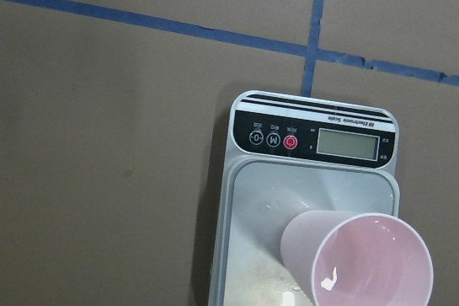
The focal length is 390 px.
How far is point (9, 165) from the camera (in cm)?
32.3
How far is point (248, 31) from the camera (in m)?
0.343
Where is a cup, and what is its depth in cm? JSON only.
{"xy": [362, 266], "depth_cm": 29.1}
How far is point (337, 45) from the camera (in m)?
0.351
